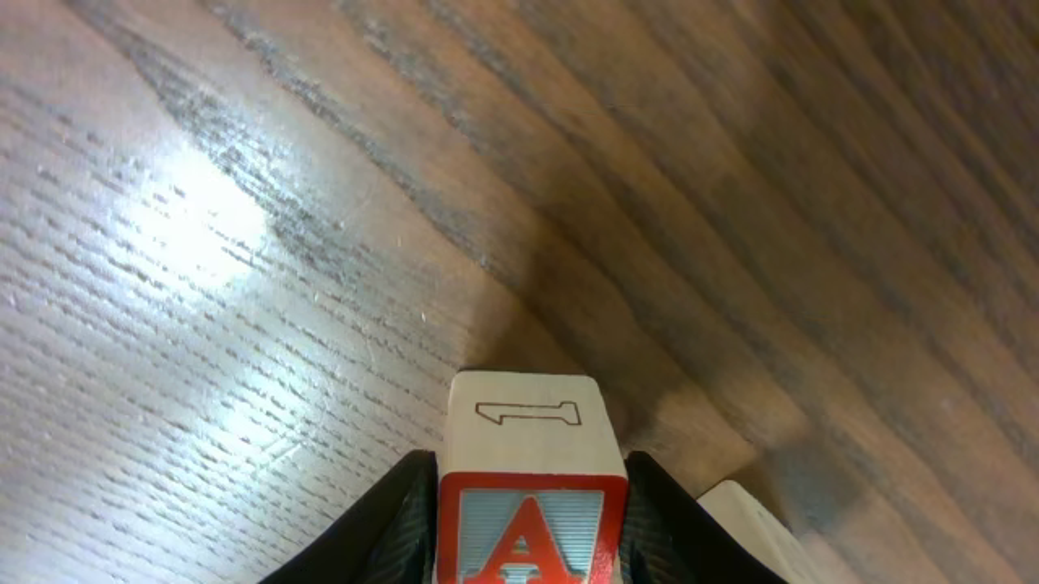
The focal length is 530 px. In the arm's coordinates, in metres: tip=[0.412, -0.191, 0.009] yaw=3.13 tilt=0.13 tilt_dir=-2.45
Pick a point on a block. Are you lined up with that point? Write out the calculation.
Block: at (531, 464)
Where the gripper would land: (518, 478)
Offset right in the picture: about 0.002 m
Offset up in the picture: about 0.011 m
Picture right, in the arm's axes = (cos(yaw), sin(yaw)) = (cos(3.13), sin(3.13)) = (-1.000, 0.012)
Picture up, in the arm's axes = (-sin(yaw), cos(yaw)) = (-0.012, -1.000)
Move = offset right * picture right + offset up * picture up = 0.002 * (-1.000, 0.012) + 0.011 * (-0.012, -1.000) = (-0.002, -0.011) m
New position = tip + move = (0.412, -0.191) + (-0.002, -0.011) = (0.410, -0.202) m
Distance to move = sqrt((-0.002)^2 + (-0.011)^2) = 0.011 m
Lined up (within 0.02 m)? 0.011 < 0.02, so yes
